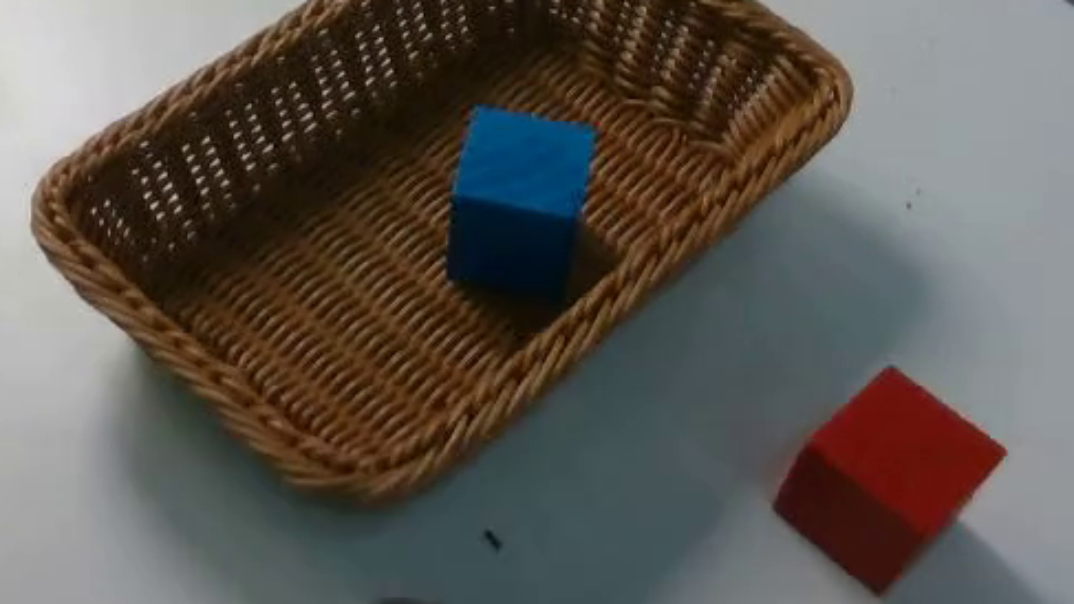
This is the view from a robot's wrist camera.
In real life, the one that is shorter in length out of the red cube near (885, 475) and the basket near (252, 221) is the red cube.
To sit at the horizontal centre of the frame, the red cube near (885, 475) should move left.
Moving the basket near (252, 221) over to the red cube near (885, 475) requires a horizontal shift in the frame to the right.
